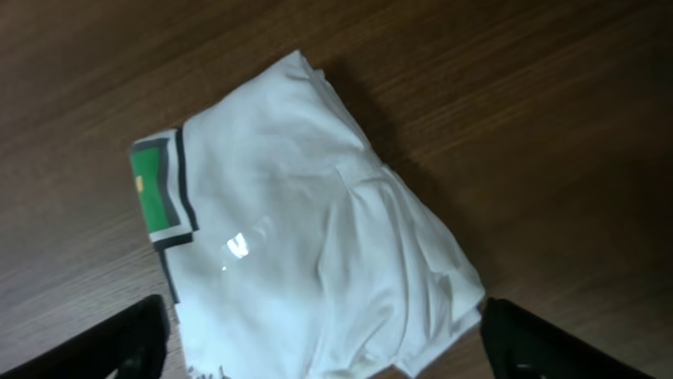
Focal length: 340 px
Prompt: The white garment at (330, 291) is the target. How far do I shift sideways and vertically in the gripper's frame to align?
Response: left: 0.002 m / down: 0.055 m

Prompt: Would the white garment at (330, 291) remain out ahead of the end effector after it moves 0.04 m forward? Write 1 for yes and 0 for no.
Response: 1

